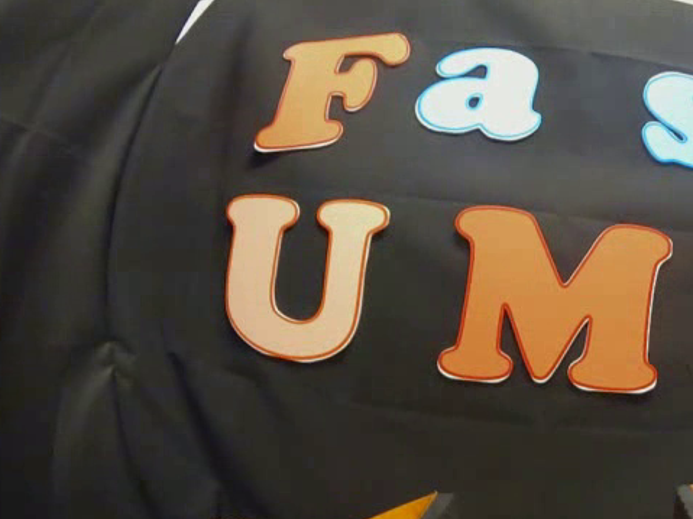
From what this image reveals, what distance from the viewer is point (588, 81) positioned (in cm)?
74.9

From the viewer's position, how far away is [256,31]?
42.77 inches

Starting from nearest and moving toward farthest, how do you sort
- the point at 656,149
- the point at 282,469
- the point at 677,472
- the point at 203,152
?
1. the point at 677,472
2. the point at 656,149
3. the point at 282,469
4. the point at 203,152

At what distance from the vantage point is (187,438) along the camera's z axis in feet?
2.862

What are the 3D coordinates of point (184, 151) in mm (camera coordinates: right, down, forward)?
(-375, -256, 947)

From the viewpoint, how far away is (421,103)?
0.837 m

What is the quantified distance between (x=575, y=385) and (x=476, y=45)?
78.6cm

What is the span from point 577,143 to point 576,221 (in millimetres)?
176

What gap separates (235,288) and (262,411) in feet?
0.827

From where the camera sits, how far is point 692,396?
54.9cm

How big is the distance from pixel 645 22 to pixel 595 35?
0.149 meters

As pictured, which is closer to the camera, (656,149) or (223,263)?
(656,149)

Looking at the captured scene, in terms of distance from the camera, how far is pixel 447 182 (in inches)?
29.94

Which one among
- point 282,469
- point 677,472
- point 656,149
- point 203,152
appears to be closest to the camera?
point 677,472

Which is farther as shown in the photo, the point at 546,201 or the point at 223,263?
the point at 223,263

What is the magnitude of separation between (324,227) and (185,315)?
0.346 m

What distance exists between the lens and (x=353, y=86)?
0.898m

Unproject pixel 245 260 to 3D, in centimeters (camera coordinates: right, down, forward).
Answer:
(-19.1, 0.1, 84.7)

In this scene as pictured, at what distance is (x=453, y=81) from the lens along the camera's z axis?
32.94 inches

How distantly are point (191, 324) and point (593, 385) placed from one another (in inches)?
29.18

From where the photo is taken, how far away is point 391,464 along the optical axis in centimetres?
71.9

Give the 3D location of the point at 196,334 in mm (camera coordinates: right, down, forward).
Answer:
(-308, 152, 872)
